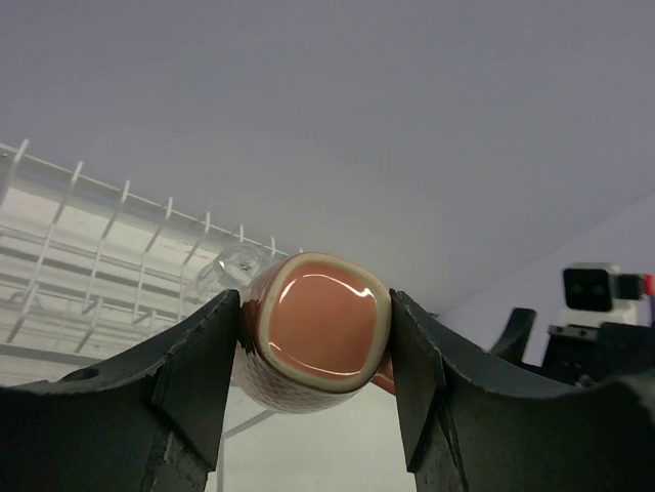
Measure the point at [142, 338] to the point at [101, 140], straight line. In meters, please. About 0.281 m, straight-line.
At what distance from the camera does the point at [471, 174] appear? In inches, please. About 27.9 in from the camera.
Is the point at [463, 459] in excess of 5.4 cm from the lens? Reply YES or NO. YES
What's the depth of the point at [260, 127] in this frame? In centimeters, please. The camera is 57.1 cm from the point at [260, 127].
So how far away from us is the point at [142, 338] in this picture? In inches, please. Roughly 21.6 in from the viewpoint.
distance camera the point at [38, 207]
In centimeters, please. Approximately 55.4 cm.
